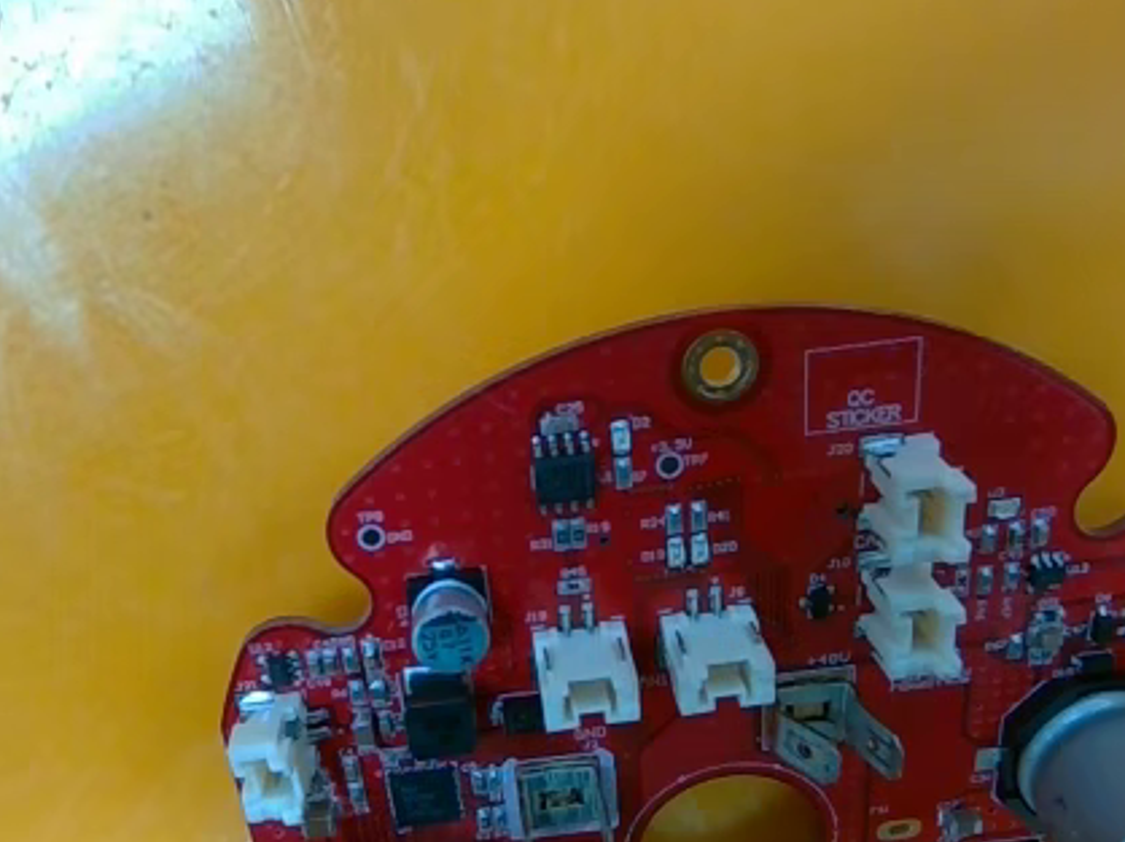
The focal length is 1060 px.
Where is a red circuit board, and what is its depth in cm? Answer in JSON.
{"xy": [784, 482], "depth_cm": 9.5}
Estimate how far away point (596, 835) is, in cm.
10.7
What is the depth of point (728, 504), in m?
0.10
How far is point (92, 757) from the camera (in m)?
0.11
